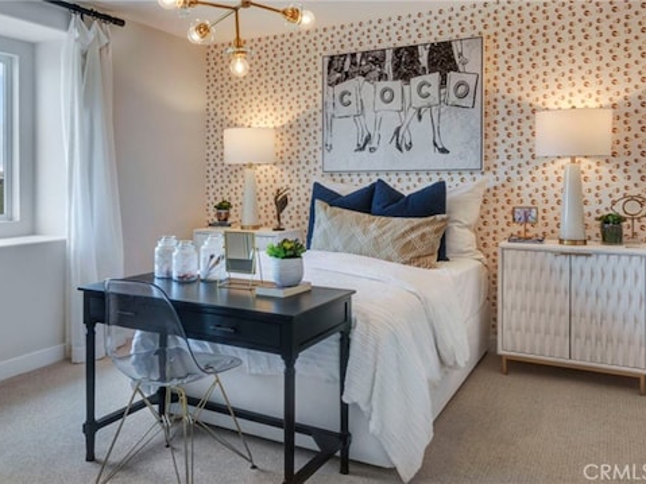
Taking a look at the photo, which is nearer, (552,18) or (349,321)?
(349,321)

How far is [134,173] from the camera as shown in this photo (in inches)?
170

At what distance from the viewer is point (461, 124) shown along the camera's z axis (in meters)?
4.14

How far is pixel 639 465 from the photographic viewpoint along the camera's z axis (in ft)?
8.31

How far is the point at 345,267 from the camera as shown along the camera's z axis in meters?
3.13

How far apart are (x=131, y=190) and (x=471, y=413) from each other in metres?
2.83

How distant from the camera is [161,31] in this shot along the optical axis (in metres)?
4.54

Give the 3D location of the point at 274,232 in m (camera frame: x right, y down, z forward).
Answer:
(-0.38, -0.07, 4.50)

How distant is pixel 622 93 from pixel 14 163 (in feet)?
13.0

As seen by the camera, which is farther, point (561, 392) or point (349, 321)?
point (561, 392)

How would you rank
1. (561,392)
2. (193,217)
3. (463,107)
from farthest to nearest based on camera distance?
(193,217), (463,107), (561,392)

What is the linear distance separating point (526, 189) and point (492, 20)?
1.17 metres

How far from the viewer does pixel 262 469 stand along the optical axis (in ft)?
7.91

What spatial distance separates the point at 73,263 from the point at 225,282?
179cm

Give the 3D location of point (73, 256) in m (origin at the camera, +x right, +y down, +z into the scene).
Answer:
(-1.65, 0.10, 3.77)

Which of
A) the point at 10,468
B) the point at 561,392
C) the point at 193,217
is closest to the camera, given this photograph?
the point at 10,468

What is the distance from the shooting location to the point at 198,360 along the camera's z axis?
2.28 m

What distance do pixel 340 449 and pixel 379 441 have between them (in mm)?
195

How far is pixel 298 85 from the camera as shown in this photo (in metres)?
4.74

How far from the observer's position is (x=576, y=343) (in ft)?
11.7

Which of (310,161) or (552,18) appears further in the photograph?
(310,161)

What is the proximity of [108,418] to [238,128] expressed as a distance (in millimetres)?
2682

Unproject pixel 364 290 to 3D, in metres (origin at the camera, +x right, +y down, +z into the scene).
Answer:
(0.19, 0.22, 2.72)
